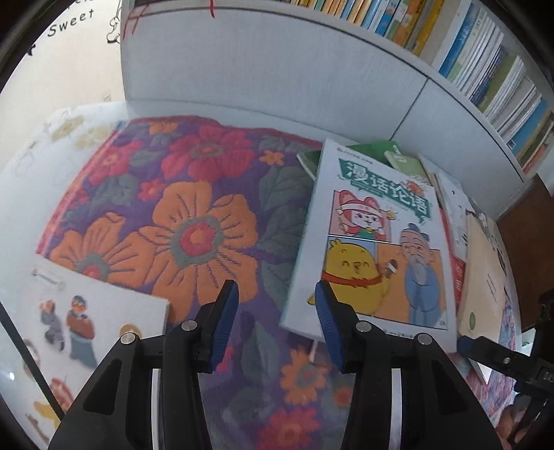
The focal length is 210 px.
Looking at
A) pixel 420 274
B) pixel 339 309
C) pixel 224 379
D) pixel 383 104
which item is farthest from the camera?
pixel 383 104

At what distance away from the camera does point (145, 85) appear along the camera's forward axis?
25.3cm

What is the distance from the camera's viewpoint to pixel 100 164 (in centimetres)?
17.1

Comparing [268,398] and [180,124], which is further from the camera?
[180,124]

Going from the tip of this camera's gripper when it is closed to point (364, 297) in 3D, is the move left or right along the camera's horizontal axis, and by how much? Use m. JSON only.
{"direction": "right", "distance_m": 0.063}

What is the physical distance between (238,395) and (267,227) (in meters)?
0.13

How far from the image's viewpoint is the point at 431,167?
0.969 feet

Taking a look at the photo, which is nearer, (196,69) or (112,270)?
(112,270)

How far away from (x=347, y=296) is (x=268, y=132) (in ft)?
0.74

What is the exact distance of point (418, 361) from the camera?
0.05 m

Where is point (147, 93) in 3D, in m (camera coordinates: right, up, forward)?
(-0.223, 0.242, 0.268)

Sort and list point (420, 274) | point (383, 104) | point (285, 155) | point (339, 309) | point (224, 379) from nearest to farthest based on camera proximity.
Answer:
point (339, 309) → point (224, 379) → point (420, 274) → point (285, 155) → point (383, 104)

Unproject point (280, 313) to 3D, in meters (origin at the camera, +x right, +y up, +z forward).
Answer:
(0.004, -0.057, 0.141)

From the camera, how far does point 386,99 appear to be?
0.26 metres

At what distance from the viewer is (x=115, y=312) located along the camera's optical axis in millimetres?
108

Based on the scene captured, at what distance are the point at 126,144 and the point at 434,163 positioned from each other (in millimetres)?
521

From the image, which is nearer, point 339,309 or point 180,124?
point 339,309

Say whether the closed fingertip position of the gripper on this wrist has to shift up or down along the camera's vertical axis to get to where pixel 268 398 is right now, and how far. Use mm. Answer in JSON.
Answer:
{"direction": "down", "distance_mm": 73}

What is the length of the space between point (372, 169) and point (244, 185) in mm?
144

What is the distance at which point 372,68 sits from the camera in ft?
0.71

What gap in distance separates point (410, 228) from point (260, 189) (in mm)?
153

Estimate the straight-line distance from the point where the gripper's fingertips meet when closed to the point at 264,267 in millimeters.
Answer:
29

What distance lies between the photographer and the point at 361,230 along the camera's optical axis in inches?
6.50

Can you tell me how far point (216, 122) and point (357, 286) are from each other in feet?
0.84

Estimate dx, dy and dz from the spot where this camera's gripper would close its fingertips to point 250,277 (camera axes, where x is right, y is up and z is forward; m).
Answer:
(-0.017, 0.001, 0.020)

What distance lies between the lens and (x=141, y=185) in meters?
0.17

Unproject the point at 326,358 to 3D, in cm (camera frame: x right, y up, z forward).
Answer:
(3.7, -9.0, 12.9)
